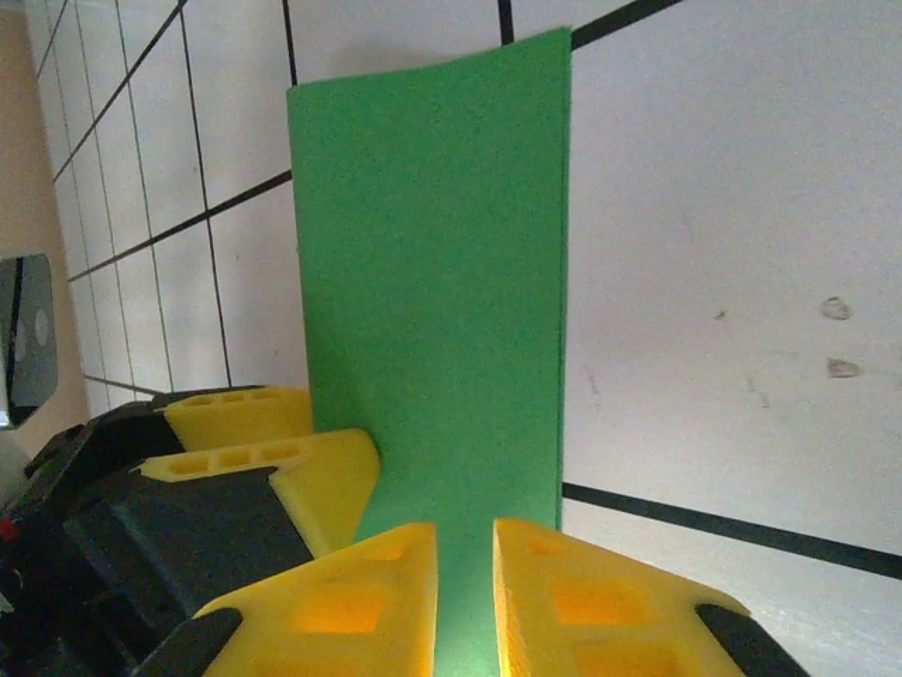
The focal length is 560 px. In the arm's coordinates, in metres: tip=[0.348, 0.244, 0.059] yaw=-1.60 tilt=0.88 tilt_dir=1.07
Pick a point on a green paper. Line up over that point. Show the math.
Green paper: at (430, 169)
Where the gripper would land: (614, 481)
Offset right in the image ~ -0.050 m
Offset up in the image ~ 0.075 m
Image right, in the arm's axes = (cos(yaw), sin(yaw)) = (cos(-1.60), sin(-1.60)) = (-0.029, -1.000)
Image up, in the arm's axes = (-sin(yaw), cos(yaw)) = (1.000, -0.029)
Move = offset right * image right + offset up * image up = -0.050 * (-0.029, -1.000) + 0.075 * (1.000, -0.029) = (0.076, 0.048) m
Goal = tip + move = (0.348, 0.244) + (0.076, 0.048) = (0.424, 0.292) m
Length of the move = sqrt(0.076**2 + 0.048**2) = 0.090 m
Lined up before moving (within 0.02 m)? 0.090 >= 0.02, so no
